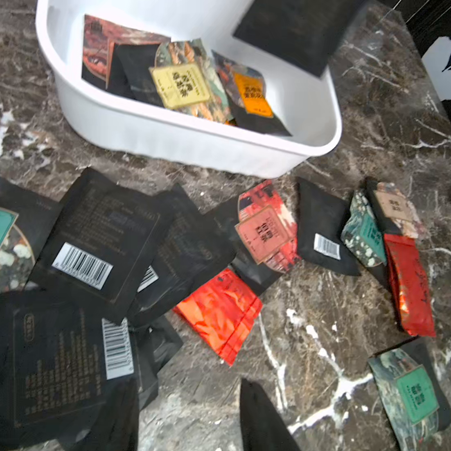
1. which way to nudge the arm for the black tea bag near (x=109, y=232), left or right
Left, as far as I can tell.
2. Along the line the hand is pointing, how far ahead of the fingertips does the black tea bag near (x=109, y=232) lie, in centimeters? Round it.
About 11 cm.
